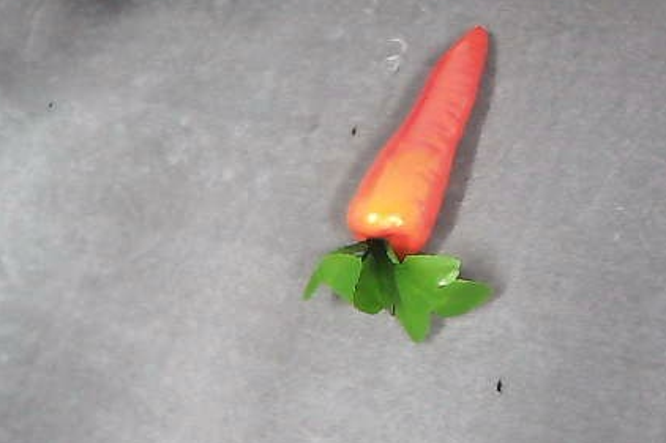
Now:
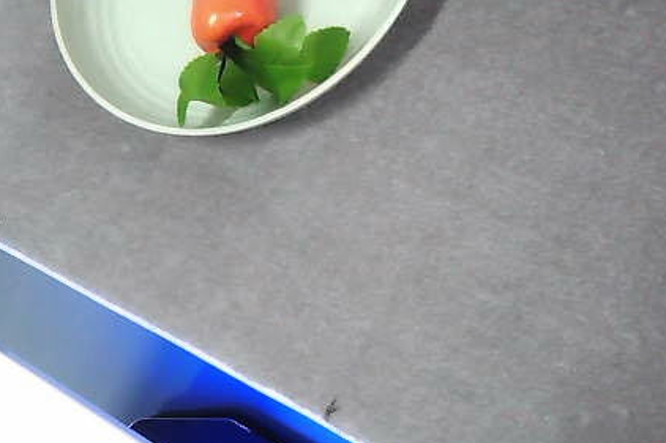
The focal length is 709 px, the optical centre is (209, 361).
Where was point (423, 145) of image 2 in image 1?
[249, 320]
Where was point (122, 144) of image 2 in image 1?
[2, 354]
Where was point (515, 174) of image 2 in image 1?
[324, 333]
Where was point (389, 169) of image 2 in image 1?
[224, 343]
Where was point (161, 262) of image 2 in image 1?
out of view
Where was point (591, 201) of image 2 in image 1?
[387, 346]
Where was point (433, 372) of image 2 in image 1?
out of view
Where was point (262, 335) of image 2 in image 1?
out of view
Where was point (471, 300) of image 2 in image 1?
out of view
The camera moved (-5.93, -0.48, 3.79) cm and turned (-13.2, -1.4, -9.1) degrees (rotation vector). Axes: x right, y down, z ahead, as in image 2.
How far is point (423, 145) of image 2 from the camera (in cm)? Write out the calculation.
In image 1: (249, 320)
Lens distortion: small
Corrected for the turn = (249, 320) rotated by (13.2, 1.4, 9.1) degrees = (288, 160)
Shift in x = 288 − 423 = -135 px
Pixels from centre = 288 − 209 = 79 px
Depth = (focal length × move right − pixels from centre × move ahead) ÷ shift = (709 × (-5.93) − 79 × 3.79) ÷ (-135) = (-4204.37 − 299.41) ÷ (-135) = -4503.78 ÷ (-135) = 33.4 cm
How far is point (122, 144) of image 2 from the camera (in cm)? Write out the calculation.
In image 1: (2, 354)
Lens distortion: small
Corrected for the turn = (2, 354) rotated by (13.2, 1.4, 9.1) degrees = (31, 156)
Shift in x = 31 − 122 = -91 px
Pixels from centre = 31 − 209 = -178 px
Depth = (focal length × move right − pixels from centre × move ahead) ÷ shift = (709 × (-5.93) − (-178) × 3.79) ÷ (-91) = (-4204.37 − (-674.62)) ÷ (-91) = -3529.75 ÷ (-91) = 38.8 cm
